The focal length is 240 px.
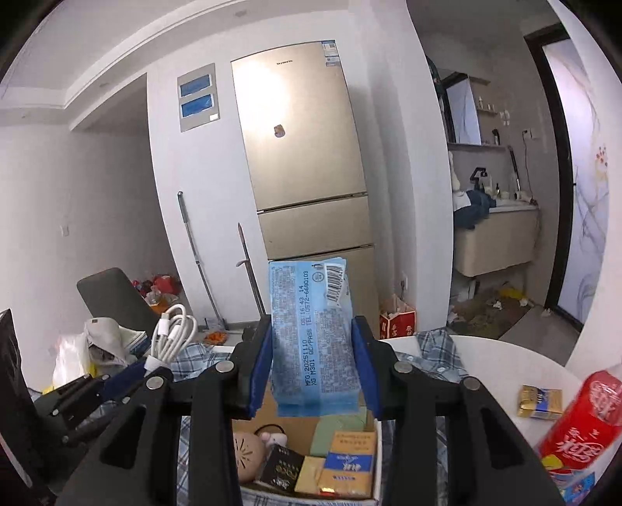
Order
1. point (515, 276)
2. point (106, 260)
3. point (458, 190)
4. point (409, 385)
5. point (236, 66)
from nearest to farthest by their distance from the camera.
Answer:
point (409, 385), point (236, 66), point (458, 190), point (515, 276), point (106, 260)

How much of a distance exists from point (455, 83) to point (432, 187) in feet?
3.830

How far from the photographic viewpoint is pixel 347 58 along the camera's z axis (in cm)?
123.8

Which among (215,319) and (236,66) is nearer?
(236,66)

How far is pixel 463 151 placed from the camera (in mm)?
1372

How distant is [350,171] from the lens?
101.9 cm

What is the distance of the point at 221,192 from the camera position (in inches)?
61.20

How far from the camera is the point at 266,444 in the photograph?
9.70 inches

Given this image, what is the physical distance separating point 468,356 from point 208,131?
1831 mm

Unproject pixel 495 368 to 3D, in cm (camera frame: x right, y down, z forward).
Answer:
(33.4, 19.5, 30.1)

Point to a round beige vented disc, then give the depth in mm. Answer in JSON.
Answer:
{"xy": [249, 455], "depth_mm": 226}

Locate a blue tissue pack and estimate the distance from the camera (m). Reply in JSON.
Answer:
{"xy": [313, 335], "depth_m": 0.106}

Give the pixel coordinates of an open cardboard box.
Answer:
(373, 494)

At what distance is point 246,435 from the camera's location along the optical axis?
25.6cm

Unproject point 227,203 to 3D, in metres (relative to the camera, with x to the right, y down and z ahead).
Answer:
(-0.580, -0.393, 1.579)

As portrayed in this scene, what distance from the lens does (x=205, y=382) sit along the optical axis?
0.067 m

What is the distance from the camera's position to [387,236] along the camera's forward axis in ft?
5.431

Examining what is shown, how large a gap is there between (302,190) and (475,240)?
3.316 ft

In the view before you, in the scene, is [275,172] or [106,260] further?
[106,260]

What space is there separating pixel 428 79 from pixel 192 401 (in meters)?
1.466
